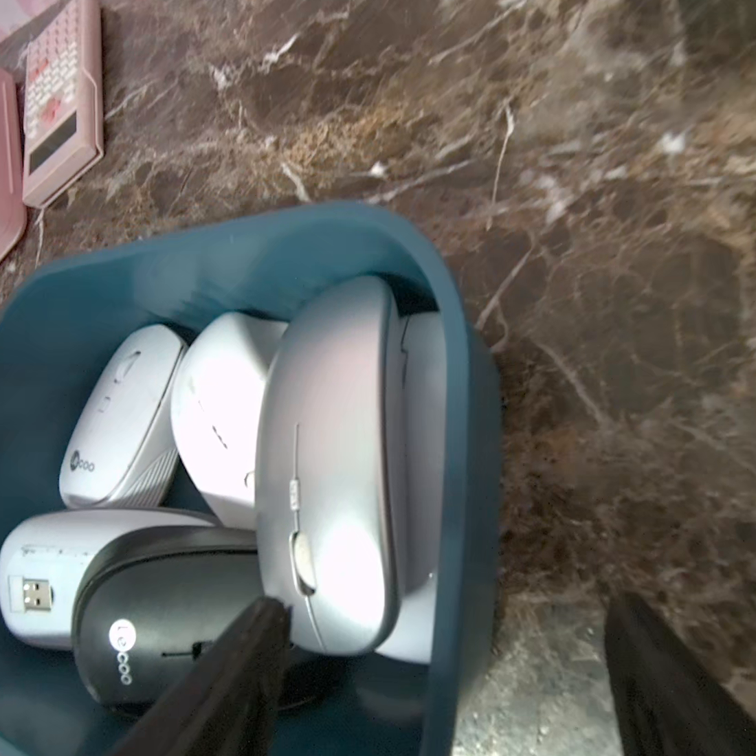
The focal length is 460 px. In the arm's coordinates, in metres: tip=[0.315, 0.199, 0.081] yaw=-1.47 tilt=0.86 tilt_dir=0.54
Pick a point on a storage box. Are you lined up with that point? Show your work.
Storage box: at (258, 265)
Spot straight below the gripper: (445, 622)
Error right in the picture: about -0.083 m
Error up in the picture: about 0.101 m
Picture right, in the arm's axes = (cos(yaw), sin(yaw)) = (cos(-1.47), sin(-1.47)) = (0.101, -0.995)
Picture up, in the arm's axes = (-sin(yaw), cos(yaw)) = (0.995, 0.101)
Move = error right * picture right + error up * picture up = -0.083 * (0.101, -0.995) + 0.101 * (0.995, 0.101) = (0.092, 0.093) m
Target = tip + move = (0.315, 0.199) + (0.092, 0.093) = (0.407, 0.292) m
Distance to move = sqrt(0.092^2 + 0.093^2) = 0.131 m
Lined up (within 0.02 m)? 0.131 >= 0.02, so no
